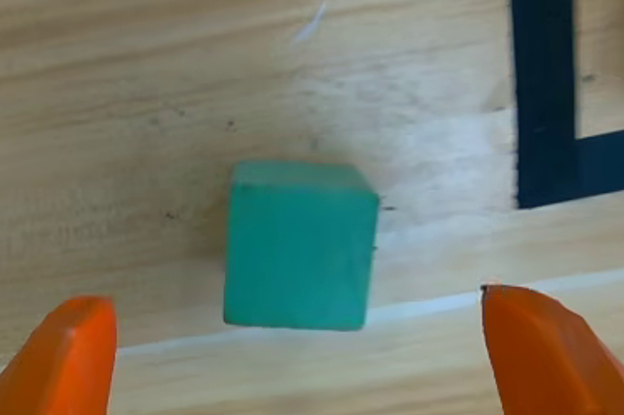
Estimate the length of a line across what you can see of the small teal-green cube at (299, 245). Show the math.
Real size: about 4.0 cm
Endpoints: (226, 242), (375, 249)
Size in pixels = sqrt((375 - 226)^2 + (249 - 242)^2) = 149 px
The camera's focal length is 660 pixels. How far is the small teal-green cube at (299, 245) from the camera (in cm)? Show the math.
Distance from the camera = focal length * real size / size in pixels = 660 * 4.0 / 149 = 17.7 cm
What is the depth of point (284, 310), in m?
0.185
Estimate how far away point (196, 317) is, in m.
0.230
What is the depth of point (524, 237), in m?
0.220
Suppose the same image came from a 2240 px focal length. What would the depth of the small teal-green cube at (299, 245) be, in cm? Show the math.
Distance from the camera = focal length * real size / size in pixels = 2240 * 4.0 / 149 = 60.1 cm
